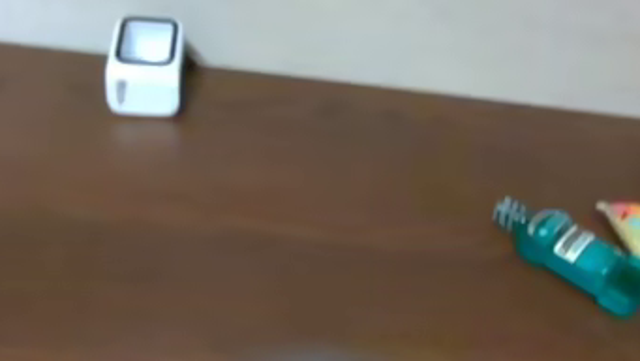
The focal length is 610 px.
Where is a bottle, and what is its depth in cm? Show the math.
Pixel: (558, 245)
Endpoints: (558, 273), (584, 229)
Span in the image = √((584 - 558)² + (273 - 229)²) = 51 px
True span ≈ 5.6 cm
Depth = focal length × true span / span in the image = 610 × 5.6 / 51 = 67.0 cm
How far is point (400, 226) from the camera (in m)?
0.672
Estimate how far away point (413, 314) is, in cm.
57.7
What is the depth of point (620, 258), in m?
0.626
